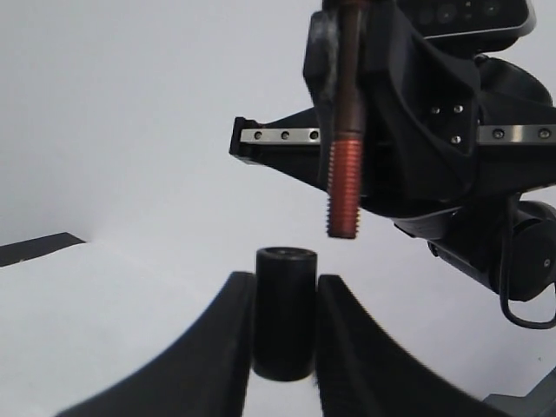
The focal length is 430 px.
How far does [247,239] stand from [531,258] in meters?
0.531

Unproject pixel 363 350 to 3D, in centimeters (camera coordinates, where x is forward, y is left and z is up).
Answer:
(7.9, -1.6, -2.9)

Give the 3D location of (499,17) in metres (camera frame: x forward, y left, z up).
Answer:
(0.207, -0.105, 0.082)

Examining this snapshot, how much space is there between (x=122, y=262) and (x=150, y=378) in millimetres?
795

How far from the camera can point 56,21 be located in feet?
2.595

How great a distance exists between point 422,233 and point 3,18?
898mm

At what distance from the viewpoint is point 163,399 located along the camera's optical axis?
0.201 ft

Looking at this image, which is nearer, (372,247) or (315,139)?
(315,139)

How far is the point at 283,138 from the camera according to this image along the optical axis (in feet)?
0.683

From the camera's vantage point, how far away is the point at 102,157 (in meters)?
0.799

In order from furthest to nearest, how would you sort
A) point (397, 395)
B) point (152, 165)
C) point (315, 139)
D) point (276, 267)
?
point (152, 165), point (315, 139), point (276, 267), point (397, 395)

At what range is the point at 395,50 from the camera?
116mm

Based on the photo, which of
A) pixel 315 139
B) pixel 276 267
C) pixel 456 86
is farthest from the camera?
pixel 315 139

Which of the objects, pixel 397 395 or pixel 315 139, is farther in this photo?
pixel 315 139

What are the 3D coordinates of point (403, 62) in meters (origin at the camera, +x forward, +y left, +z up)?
(0.124, -0.036, 0.036)

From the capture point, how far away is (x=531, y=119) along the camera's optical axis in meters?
0.165

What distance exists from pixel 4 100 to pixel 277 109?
1.779ft

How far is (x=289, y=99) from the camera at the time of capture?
0.708 meters

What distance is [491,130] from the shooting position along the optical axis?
0.546 feet

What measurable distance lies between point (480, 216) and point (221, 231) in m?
0.556

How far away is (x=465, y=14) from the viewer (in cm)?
21.2

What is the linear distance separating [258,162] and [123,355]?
45.1 centimetres

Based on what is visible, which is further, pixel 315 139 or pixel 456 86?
pixel 315 139
